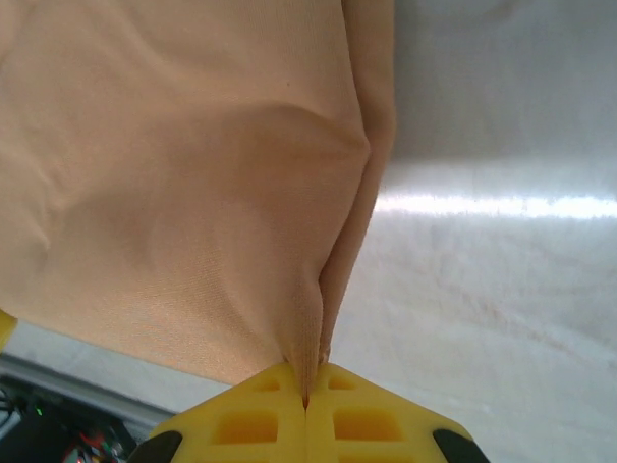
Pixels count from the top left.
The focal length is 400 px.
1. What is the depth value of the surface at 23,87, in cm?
15 cm
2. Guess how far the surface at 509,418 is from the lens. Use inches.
6 in
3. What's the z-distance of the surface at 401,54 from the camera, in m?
0.11 m
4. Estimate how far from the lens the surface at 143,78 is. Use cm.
13 cm
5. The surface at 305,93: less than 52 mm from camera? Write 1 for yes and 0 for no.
0
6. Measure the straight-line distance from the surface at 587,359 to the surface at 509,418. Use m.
0.05 m
